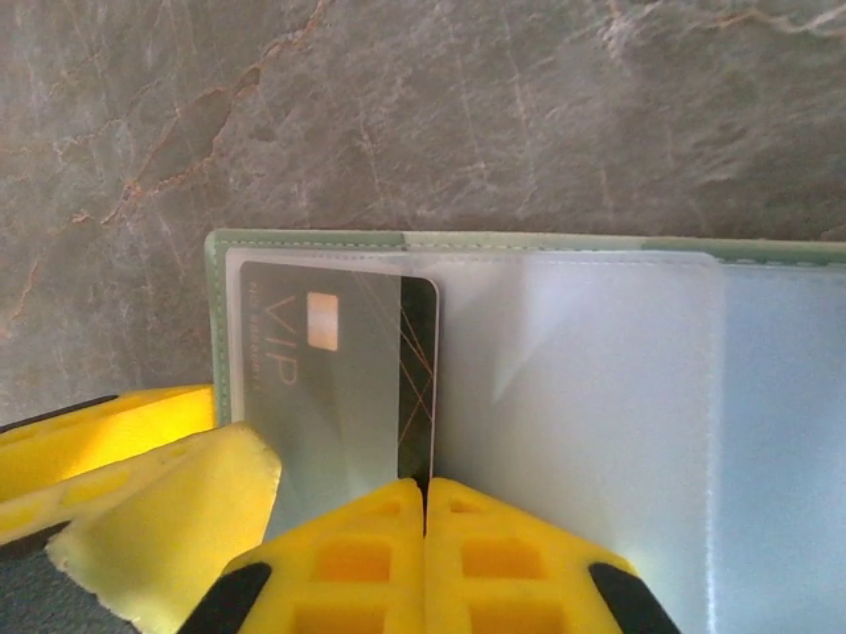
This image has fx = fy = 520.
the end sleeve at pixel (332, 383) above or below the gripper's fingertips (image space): above
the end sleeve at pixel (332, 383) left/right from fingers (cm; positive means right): -2.0
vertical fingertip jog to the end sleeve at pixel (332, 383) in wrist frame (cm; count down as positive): -1.3
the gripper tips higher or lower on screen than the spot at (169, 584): higher
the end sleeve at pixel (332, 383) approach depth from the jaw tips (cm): 2.0
